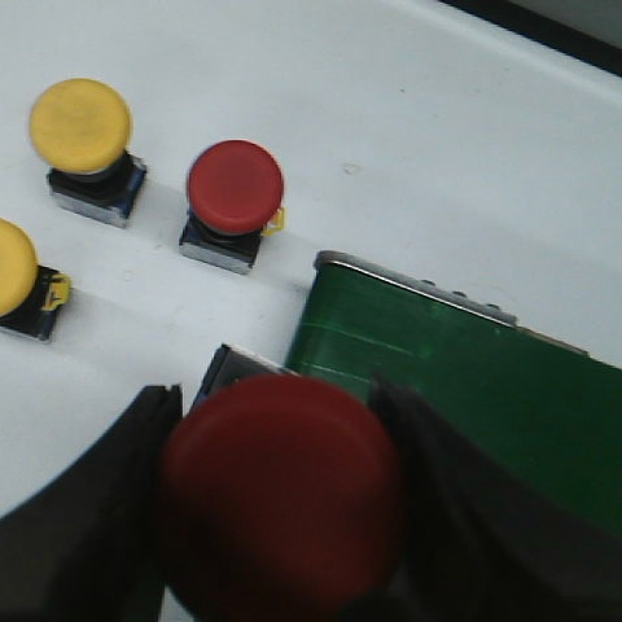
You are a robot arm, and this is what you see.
How wide do my fingers need to spread to hold the red button seen at [235, 180]? Answer in cm. Digits only. -> 3.7
What distance is the red button seen at [235, 180] from the camera at? Answer in cm. Digits only. -> 24.5
